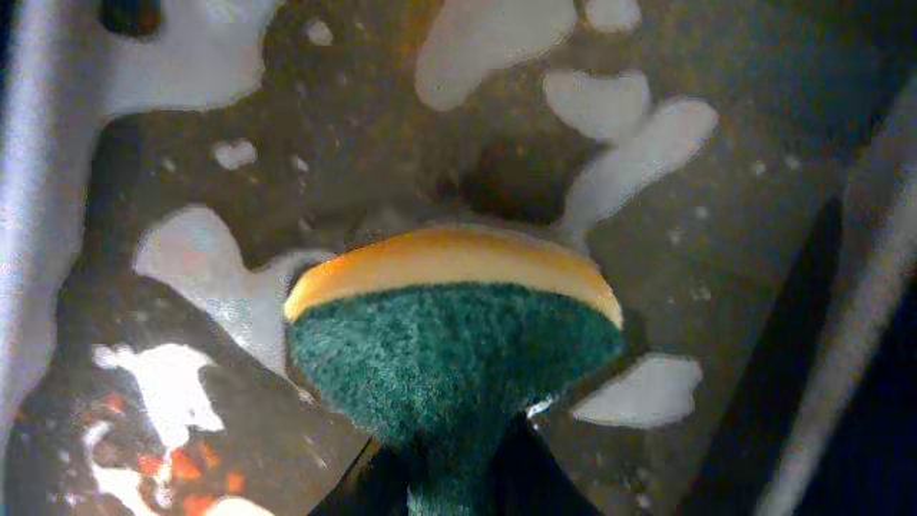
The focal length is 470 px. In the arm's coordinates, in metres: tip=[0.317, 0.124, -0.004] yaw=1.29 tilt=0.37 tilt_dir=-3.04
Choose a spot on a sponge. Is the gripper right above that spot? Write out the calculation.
Sponge: pixel (453, 324)
Going straight down, the gripper lands at: (456, 423)
Error right in the picture: about 0.002 m
Error up in the picture: about 0.026 m
Picture right, in the arm's axes = (cos(yaw), sin(yaw)) = (cos(1.29), sin(1.29)) = (0.277, 0.961)
Picture up, in the arm's axes = (-sin(yaw), cos(yaw)) = (-0.961, 0.277)
Move = error right * picture right + error up * picture up = 0.002 * (0.277, 0.961) + 0.026 * (-0.961, 0.277) = (-0.024, 0.009) m
Goal = tip + move = (0.317, 0.124) + (-0.024, 0.009) = (0.293, 0.133) m
Distance to move = sqrt((-0.024)^2 + 0.009^2) = 0.026 m
Lined up (within 0.02 m)? 0.026 >= 0.02, so no
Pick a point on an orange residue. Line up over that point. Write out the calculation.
Orange residue: pixel (234, 479)
Going straight down, the gripper lands at: (456, 423)
Error right in the picture: about -0.052 m
Error up in the picture: about -0.019 m
Picture right, in the arm's axes = (cos(yaw), sin(yaw)) = (cos(1.29), sin(1.29)) = (0.277, 0.961)
Picture up, in the arm's axes = (-sin(yaw), cos(yaw)) = (-0.961, 0.277)
Move = error right * picture right + error up * picture up = -0.052 * (0.277, 0.961) + (-0.019) * (-0.961, 0.277) = (0.004, -0.055) m
Goal = tip + move = (0.317, 0.124) + (0.004, -0.055) = (0.321, 0.069) m
Distance to move = sqrt(0.004^2 + (-0.055)^2) = 0.055 m
Lined up to begin with (within 0.02 m)? 0.055 >= 0.02, so no
